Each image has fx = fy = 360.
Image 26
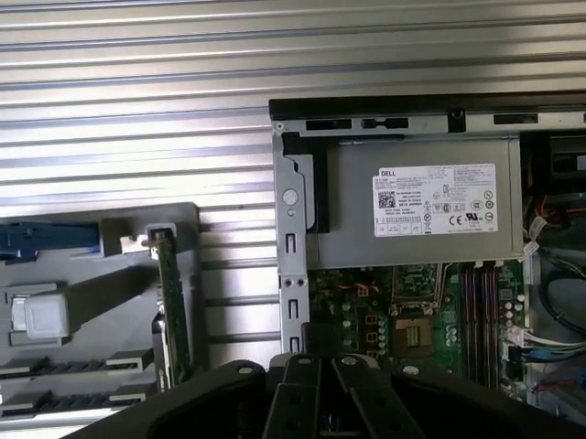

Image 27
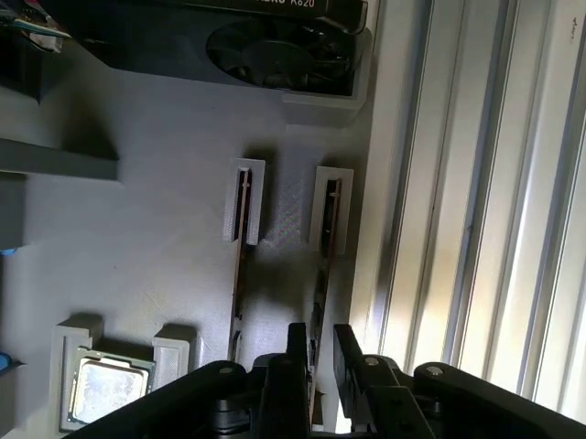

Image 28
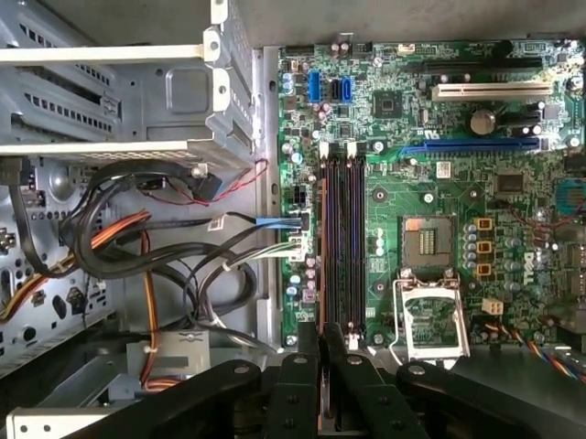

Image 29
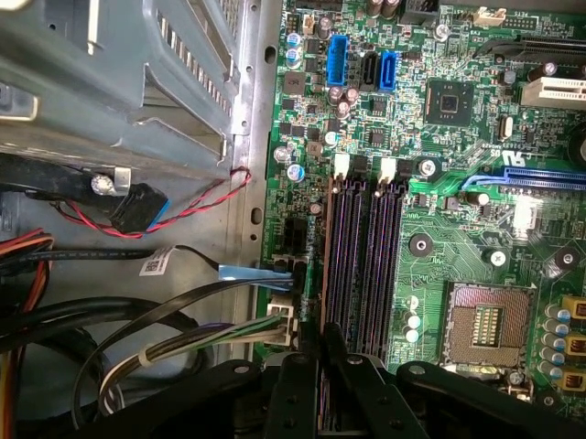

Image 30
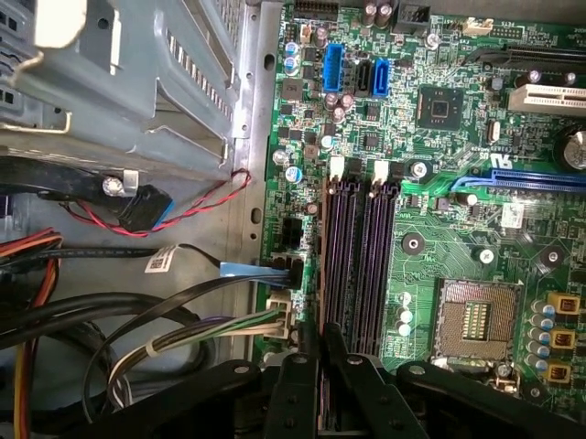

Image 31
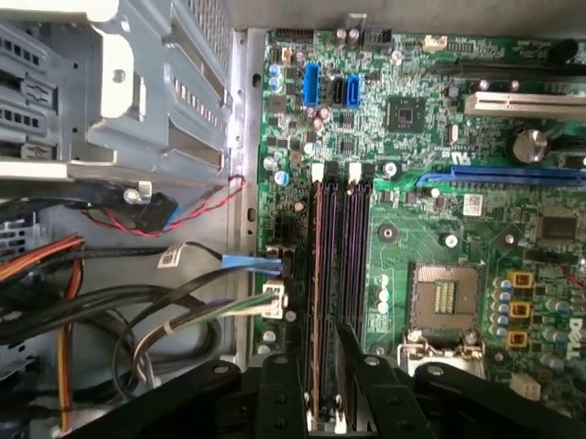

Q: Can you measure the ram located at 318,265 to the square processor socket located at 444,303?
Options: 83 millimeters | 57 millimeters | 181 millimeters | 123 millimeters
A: 83 millimeters
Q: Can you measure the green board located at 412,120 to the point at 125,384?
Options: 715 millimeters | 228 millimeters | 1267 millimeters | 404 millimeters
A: 228 millimeters
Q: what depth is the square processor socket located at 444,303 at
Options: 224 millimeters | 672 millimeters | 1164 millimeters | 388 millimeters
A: 224 millimeters
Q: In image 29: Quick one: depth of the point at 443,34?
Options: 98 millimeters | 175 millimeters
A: 175 millimeters
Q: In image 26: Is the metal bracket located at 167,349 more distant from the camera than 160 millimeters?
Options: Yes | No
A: Yes
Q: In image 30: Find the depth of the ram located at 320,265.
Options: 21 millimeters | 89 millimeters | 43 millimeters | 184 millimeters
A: 184 millimeters
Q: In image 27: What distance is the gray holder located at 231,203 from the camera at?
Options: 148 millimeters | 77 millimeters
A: 148 millimeters
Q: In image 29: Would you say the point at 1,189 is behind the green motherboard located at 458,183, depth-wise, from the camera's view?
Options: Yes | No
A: No
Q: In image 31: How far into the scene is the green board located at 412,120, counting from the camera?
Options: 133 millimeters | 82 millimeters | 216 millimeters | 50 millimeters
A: 216 millimeters
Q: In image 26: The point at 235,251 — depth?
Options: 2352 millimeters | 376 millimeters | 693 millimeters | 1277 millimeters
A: 376 millimeters
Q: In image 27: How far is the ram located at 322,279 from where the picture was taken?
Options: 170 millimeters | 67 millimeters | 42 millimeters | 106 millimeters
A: 170 millimeters
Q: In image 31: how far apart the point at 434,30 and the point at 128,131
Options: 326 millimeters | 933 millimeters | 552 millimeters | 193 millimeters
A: 193 millimeters
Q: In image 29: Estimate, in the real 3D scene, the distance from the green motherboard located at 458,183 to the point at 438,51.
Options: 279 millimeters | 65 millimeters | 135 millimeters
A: 65 millimeters
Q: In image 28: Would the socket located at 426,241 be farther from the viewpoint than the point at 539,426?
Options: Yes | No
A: Yes
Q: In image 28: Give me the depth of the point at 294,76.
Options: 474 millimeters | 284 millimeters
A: 284 millimeters
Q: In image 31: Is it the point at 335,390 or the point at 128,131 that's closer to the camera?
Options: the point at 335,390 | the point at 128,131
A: the point at 128,131
